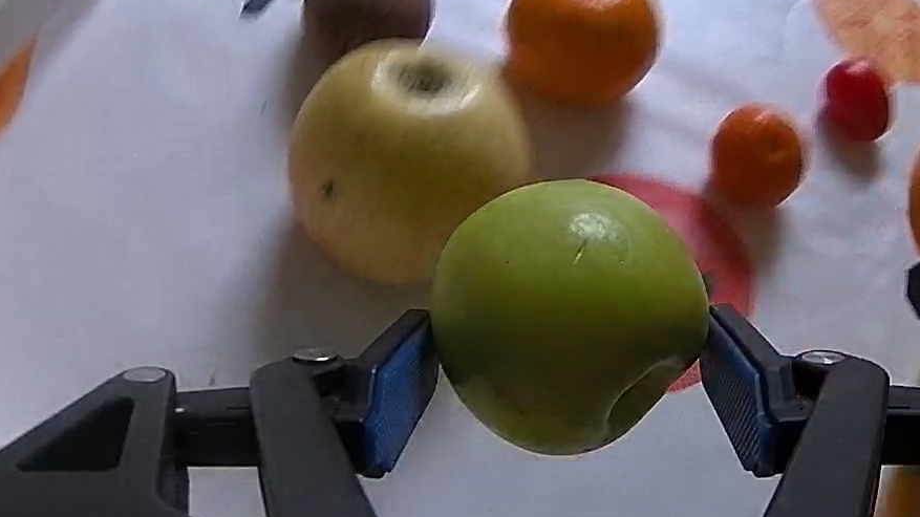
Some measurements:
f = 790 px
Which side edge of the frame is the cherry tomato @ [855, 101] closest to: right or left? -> Right
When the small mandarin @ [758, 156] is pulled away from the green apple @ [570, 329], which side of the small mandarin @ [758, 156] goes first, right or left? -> Right
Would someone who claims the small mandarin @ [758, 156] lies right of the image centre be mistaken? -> No
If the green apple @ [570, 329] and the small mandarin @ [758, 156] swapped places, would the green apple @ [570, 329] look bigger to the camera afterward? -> No
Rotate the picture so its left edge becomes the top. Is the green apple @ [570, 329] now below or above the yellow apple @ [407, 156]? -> Below
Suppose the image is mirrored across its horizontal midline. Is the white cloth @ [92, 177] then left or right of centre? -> Left
